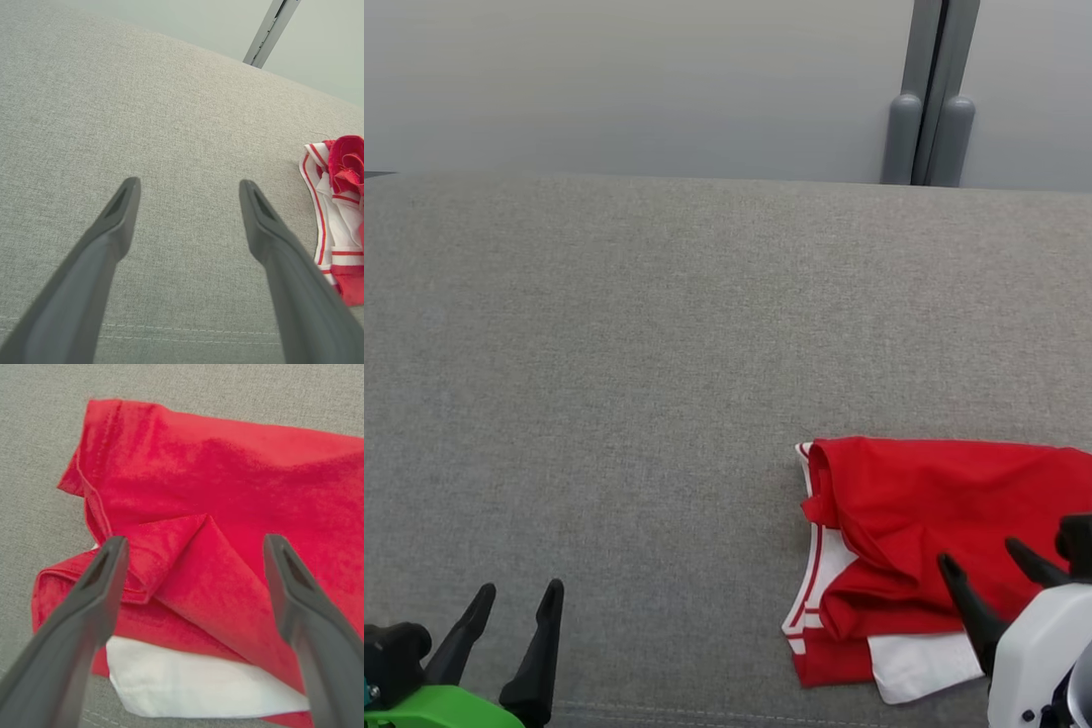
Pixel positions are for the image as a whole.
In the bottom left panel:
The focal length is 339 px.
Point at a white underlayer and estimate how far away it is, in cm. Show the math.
Position in the image: (183, 685)
Opposite edges: (110, 672), (296, 712)
Span in pixels = √((296 − 110)² + (712 − 672)²) = 190 px
True span ≈ 9.9 cm
Depth = focal length × true span / span in pixels = 339 × 9.9 / 190 = 17.7 cm
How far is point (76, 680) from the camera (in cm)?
6.8
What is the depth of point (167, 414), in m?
0.189
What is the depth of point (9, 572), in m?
0.240
